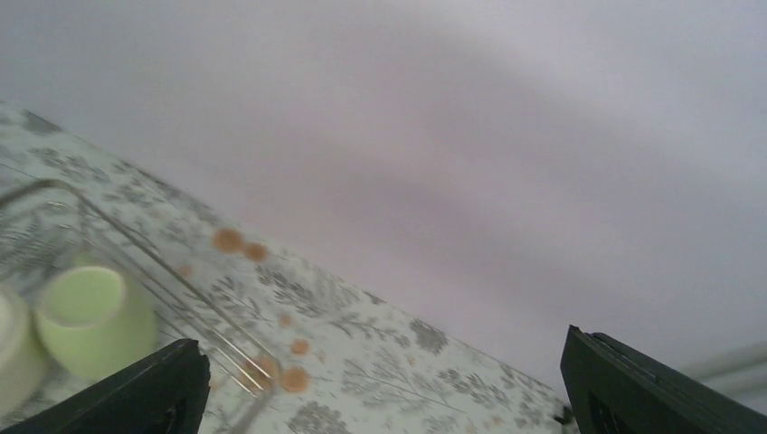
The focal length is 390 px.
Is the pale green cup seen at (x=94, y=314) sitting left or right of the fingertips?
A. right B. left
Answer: B. left
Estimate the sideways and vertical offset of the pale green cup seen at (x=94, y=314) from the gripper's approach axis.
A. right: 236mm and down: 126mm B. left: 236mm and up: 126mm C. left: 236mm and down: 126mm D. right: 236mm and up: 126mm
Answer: C. left: 236mm and down: 126mm
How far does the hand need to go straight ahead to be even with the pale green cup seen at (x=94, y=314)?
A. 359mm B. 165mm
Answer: B. 165mm
